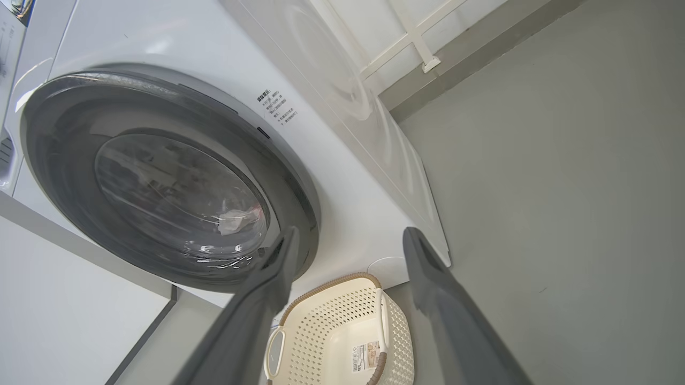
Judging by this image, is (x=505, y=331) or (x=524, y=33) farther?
(x=524, y=33)

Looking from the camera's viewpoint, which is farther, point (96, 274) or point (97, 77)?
point (96, 274)

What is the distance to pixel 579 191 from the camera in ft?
1.631

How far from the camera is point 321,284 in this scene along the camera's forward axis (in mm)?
633

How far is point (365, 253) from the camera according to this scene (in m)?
0.543

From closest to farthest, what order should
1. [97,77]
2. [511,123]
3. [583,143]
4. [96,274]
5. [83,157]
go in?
1. [97,77]
2. [83,157]
3. [583,143]
4. [511,123]
5. [96,274]

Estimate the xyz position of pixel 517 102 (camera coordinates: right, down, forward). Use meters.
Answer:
(0.523, -0.339, 0.763)

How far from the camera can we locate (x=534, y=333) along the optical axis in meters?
0.416

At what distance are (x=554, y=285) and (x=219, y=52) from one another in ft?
1.995

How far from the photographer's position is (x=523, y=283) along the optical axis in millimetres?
473

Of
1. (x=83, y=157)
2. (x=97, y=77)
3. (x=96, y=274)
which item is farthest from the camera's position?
(x=96, y=274)

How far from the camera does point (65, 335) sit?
1.483 meters

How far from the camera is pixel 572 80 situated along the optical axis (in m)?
0.666

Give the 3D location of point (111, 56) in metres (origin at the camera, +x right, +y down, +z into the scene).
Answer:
(-0.272, -0.189, 0.296)

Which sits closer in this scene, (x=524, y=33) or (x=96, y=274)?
(x=524, y=33)

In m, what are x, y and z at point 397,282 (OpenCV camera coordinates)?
(0.131, 0.157, 0.615)

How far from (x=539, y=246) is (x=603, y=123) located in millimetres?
329

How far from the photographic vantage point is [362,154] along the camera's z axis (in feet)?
1.356

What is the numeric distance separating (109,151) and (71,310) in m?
1.779

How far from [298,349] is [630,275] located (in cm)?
64.3

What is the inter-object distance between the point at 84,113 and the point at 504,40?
1220 millimetres

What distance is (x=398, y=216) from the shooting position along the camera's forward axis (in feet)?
1.519

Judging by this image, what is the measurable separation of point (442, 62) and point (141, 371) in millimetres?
2292
